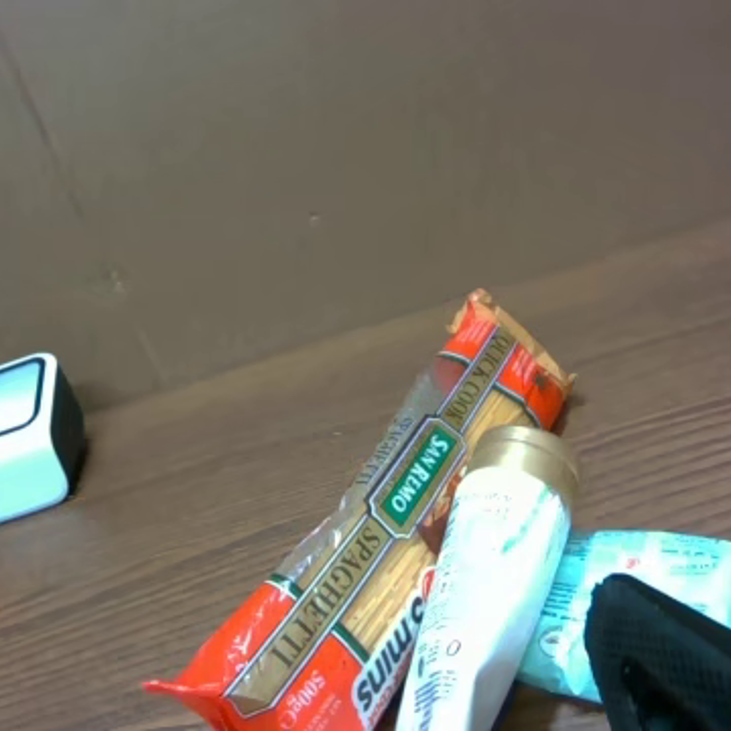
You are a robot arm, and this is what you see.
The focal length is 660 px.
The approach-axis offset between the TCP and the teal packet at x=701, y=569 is 0.122 m.
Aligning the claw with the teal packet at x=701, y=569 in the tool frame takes 0.162 m right and 0.103 m down.
